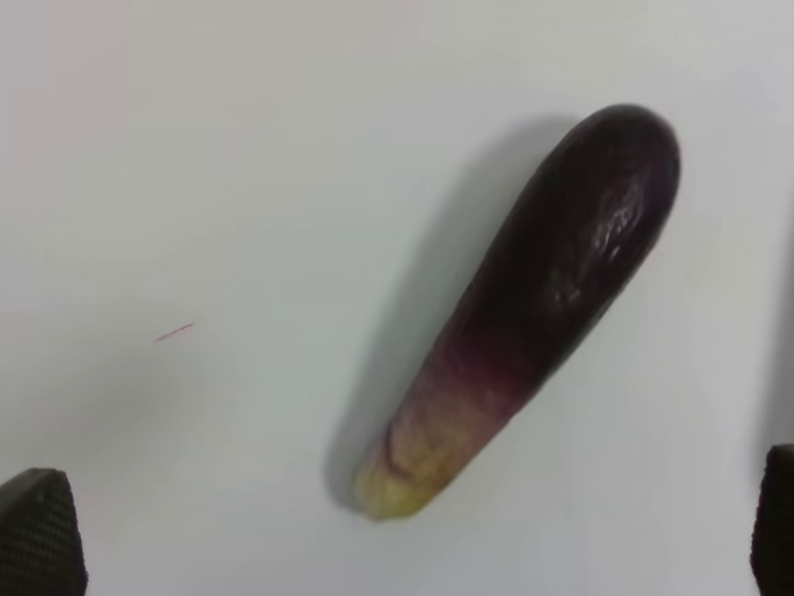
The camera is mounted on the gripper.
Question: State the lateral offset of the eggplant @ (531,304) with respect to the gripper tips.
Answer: 4.0 centimeters right

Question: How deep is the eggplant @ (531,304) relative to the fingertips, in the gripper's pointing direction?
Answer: about 13.2 centimeters

